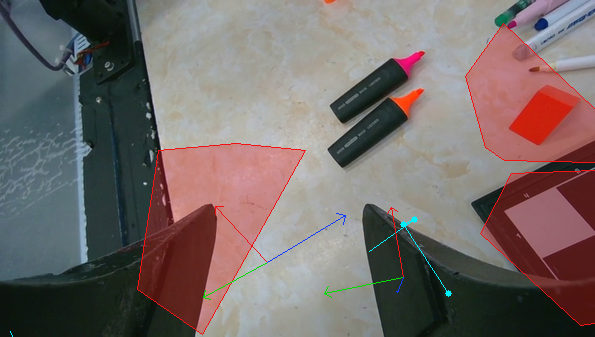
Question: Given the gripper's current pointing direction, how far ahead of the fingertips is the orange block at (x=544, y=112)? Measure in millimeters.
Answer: ~98 mm

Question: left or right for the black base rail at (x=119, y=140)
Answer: Left

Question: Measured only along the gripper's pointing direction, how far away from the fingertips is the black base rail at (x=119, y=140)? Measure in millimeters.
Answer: ~210 mm

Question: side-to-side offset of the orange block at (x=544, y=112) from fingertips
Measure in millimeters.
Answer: 190 mm right

